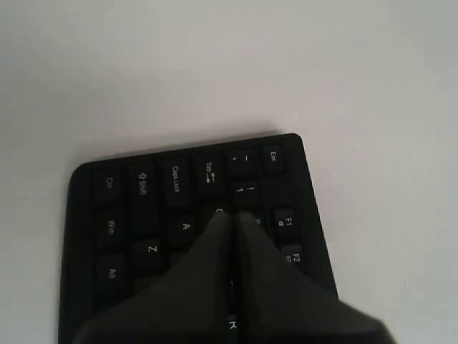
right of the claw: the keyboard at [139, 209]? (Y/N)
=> N.
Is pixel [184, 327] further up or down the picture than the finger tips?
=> Down.
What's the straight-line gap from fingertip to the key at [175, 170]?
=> 0.091 m.
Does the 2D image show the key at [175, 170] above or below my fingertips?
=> Above.
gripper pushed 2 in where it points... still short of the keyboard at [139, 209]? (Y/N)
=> Y.
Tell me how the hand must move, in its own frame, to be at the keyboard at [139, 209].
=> Left 0.050 m, down 0.021 m and forward 0.072 m.
